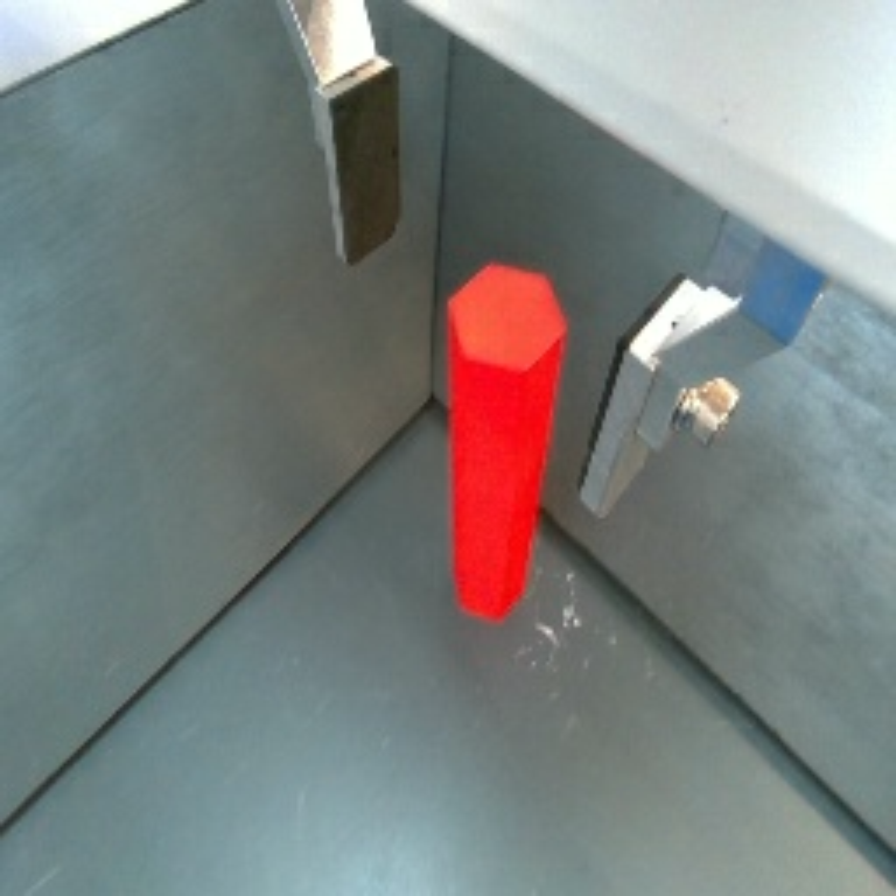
Question: need width of the slim red peg
Measure in cm. Return JSON.
Answer: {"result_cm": 3.7}

Question: Estimate depth: the slim red peg. Measure in cm. Return JSON.
Answer: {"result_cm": 18.8}

Question: Along its longest axis, how long is the slim red peg? Measure in cm. Return JSON.
Answer: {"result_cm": 15.1}

